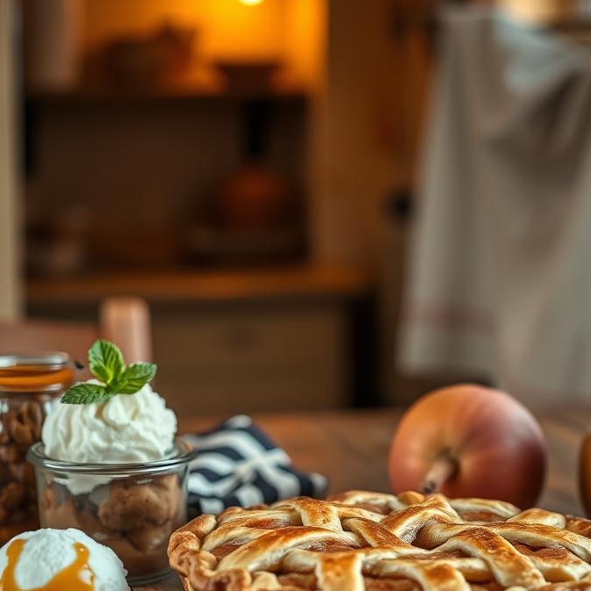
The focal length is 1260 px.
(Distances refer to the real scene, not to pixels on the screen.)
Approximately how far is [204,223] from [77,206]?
0.41 metres

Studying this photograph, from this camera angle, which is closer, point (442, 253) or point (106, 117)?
point (442, 253)

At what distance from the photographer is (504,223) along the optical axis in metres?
2.42

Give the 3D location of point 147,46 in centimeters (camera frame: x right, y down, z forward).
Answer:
(-44, -74, 382)

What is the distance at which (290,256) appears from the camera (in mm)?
4140

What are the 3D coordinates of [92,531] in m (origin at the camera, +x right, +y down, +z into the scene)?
(-0.14, 0.16, 0.86)

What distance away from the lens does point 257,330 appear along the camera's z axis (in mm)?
3537

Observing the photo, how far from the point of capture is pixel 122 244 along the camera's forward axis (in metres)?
4.12

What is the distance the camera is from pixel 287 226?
4.14m

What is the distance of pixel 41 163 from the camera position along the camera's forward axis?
13.3 ft

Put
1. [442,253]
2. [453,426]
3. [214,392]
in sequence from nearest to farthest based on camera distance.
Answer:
[453,426], [442,253], [214,392]

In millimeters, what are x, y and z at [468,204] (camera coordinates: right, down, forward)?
(357, -188, 2593)

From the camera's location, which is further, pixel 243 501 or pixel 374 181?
pixel 374 181

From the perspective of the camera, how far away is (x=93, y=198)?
4.11 m

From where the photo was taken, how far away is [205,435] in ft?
4.15

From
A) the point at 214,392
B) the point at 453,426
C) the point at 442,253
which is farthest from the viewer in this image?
the point at 214,392

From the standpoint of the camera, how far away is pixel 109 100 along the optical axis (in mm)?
3907

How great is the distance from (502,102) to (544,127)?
9 centimetres

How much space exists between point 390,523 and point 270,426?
70 centimetres

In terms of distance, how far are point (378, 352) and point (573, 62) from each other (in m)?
1.59

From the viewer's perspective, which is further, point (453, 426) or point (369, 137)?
point (369, 137)

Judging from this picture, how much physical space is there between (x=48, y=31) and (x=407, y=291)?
1334 millimetres

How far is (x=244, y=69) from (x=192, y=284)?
747 mm
